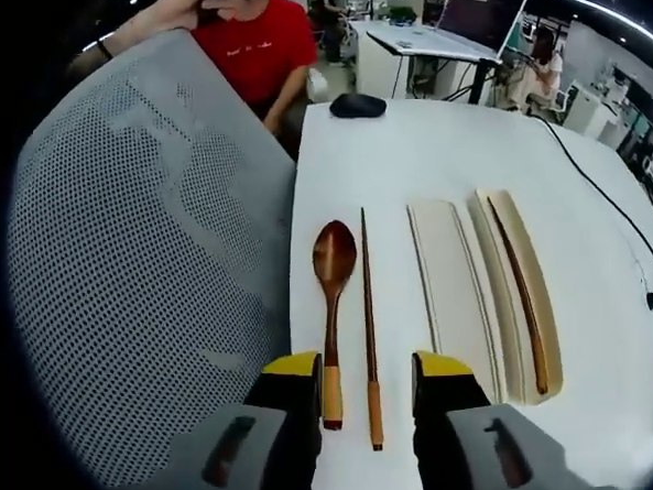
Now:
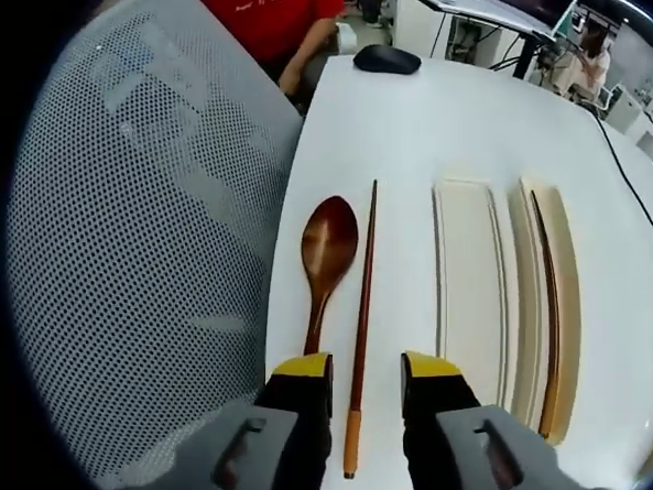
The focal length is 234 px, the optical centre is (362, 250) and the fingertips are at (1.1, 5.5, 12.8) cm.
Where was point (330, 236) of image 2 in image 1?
[335, 250]
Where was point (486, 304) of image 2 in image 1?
[464, 296]
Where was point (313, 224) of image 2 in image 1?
[320, 242]
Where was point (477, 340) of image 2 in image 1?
[463, 327]
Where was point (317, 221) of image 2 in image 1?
[323, 240]
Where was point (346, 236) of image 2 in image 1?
[347, 250]
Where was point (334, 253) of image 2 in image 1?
[339, 264]
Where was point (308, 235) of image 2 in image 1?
[317, 250]
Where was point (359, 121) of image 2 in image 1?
[342, 163]
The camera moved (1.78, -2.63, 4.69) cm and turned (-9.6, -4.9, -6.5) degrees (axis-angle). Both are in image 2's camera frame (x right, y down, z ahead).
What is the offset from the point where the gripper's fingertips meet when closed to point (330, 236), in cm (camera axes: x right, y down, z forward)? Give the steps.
Match in image 1: (335, 250)
Lens distortion: small
Without the rotation = (335, 250) rotated by (9.6, 4.9, 6.5) degrees = (357, 209)
Disparity in x = 357 − 330 = 27 px
Pixels from centre = 357 − 362 = -5 px
Depth = (focal length × move right − pixels from centre × move ahead) ÷ disparity = (234 × 1.78 − (-5) × 4.69) ÷ 27 = (416.52 − (-23.45)) ÷ 27 = 439.97 ÷ 27 = 16.3 cm
Right of the camera = (x − centre x) × depth ÷ focal length = (330 − 362) × 16.3 ÷ 234 = -2.2 cm
Down from the camera = (y − centre y) × depth ÷ focal length = (236 − 250) × 16.3 ÷ 234 = -1.0 cm
Offset = (right, down, depth) − fingertips = (-2.2, -1.0, 16.3) − (1.1, 5.5, 12.8) = (-3.3, -6.5, 3.5) cm
If I closed now, would that point be between the fingertips? no
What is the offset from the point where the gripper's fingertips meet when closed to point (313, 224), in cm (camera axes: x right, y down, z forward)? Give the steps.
Match in image 1: (320, 242)
Lens distortion: small
Without the rotation = (320, 242) rotated by (9.6, 4.9, 6.5) degrees = (343, 199)
Disparity in x = 343 − 313 = 30 px
Pixels from centre = 343 − 362 = -19 px
Depth = (focal length × move right − pixels from centre × move ahead) ÷ disparity = (234 × 1.78 − (-19) × 4.69) ÷ 30 = (416.52 − (-89.11)) ÷ 30 = 505.63 ÷ 30 = 16.9 cm
Right of the camera = (x − centre x) × depth ÷ focal length = (313 − 362) × 16.9 ÷ 234 = -3.5 cm
Down from the camera = (y − centre y) × depth ÷ focal length = (224 − 250) × 16.9 ÷ 234 = -1.9 cm
Offset = (right, down, depth) − fingertips = (-3.5, -1.9, 16.9) − (1.1, 5.5, 12.8) = (-4.6, -7.4, 4.1) cm
If I closed now, would that point be between the fingertips? no
